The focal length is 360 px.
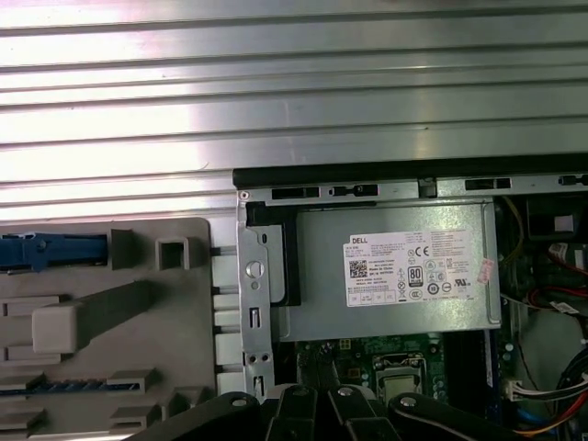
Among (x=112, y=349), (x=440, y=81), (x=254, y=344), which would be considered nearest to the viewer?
(x=254, y=344)

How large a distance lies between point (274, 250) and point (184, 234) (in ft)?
0.628

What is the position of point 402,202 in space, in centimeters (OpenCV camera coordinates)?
(6.4, -1.3, 21.5)

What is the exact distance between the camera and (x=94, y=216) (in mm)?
369

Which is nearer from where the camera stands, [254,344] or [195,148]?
[254,344]

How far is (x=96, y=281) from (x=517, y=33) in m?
0.508

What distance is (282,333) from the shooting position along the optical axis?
21.3 cm

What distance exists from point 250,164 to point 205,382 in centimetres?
22.3

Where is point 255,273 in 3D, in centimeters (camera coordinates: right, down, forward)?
(-2.1, 2.7, 20.1)

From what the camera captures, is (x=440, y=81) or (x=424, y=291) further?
(x=440, y=81)

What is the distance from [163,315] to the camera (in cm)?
36.2

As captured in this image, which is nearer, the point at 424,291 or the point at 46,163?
the point at 424,291

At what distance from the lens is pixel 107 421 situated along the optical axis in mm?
354

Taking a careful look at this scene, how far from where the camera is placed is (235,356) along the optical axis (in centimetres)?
36.6

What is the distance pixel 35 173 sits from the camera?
0.369m

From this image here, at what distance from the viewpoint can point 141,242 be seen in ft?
1.195

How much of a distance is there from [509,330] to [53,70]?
0.534 meters

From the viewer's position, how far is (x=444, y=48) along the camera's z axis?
38.2cm

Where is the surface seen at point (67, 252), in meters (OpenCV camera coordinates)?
(-0.171, 0.021, 0.271)

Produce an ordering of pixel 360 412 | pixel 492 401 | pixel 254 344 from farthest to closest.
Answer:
pixel 492 401
pixel 254 344
pixel 360 412

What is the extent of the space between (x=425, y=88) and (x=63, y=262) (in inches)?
14.65

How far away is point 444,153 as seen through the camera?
379mm

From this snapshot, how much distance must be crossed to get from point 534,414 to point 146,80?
1.618 ft
